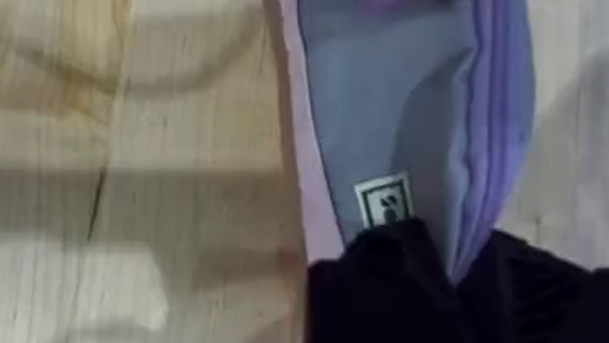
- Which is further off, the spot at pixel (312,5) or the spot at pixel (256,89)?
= spot at pixel (256,89)
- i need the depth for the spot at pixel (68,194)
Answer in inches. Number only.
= 9.7
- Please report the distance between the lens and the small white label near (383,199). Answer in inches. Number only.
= 7.7
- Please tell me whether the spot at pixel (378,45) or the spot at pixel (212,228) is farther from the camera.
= spot at pixel (212,228)
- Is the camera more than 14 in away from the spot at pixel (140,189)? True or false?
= false
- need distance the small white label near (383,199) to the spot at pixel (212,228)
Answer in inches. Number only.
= 3.7
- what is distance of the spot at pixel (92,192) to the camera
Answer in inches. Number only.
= 9.8
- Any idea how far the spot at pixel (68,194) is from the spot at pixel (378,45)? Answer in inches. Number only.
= 5.6
